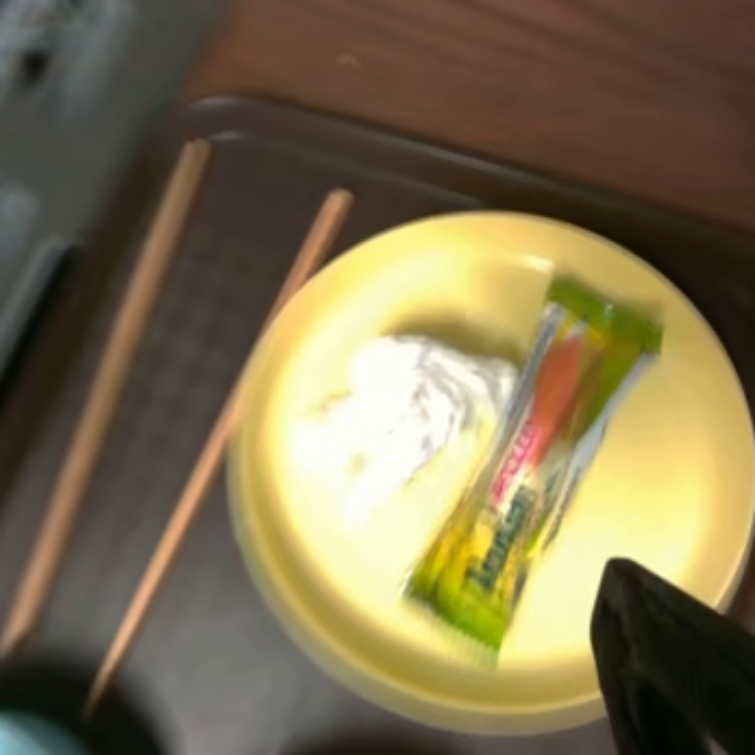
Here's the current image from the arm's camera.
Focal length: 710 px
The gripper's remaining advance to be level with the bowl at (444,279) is 20 centimetres.
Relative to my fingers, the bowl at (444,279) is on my right.
